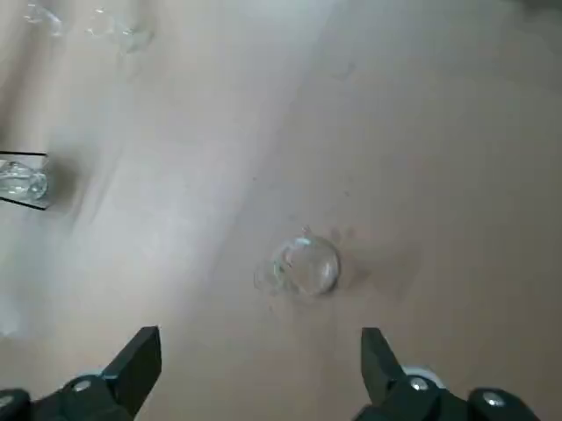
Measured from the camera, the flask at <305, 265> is 490mm away.
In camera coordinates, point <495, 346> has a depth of 405mm.
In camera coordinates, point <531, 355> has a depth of 393mm.
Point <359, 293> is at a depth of 462mm.
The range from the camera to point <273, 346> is 496mm.
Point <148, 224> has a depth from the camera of 585mm.
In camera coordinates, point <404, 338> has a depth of 439mm.
